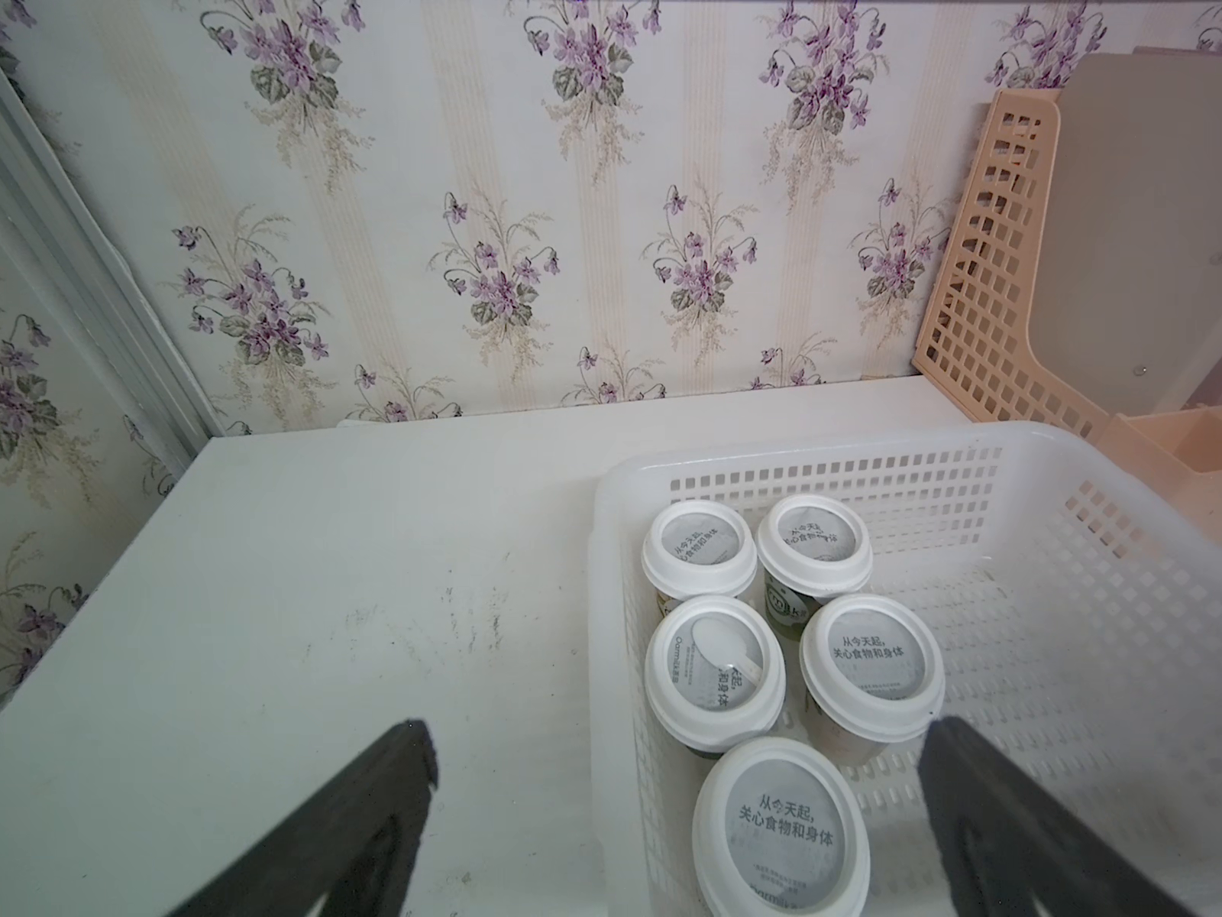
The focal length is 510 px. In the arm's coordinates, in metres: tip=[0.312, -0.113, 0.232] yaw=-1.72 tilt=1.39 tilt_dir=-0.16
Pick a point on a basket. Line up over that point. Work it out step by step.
Basket: pixel (831, 450)
Where the gripper would land: below the image
Error right in the image ≈ 0.110 m
Error up in the image ≈ 0.240 m
Image right, in the arm's axes = (cos(yaw), sin(yaw)) = (cos(-1.72), sin(-1.72)) = (-0.149, -0.989)
Image up, in the arm's axes = (-sin(yaw), cos(yaw)) = (0.989, -0.149)
Move = error right * image right + error up * image up = 0.110 * (-0.149, -0.989) + 0.240 * (0.989, -0.149) = (0.221, -0.145) m
Target = tip + move = (0.312, -0.113) + (0.221, -0.145) = (0.533, -0.258) m
Distance to move = sqrt(0.221^2 + (-0.145)^2) = 0.264 m
Lined up before moving (within 0.02 m)? 0.264 >= 0.02, so no
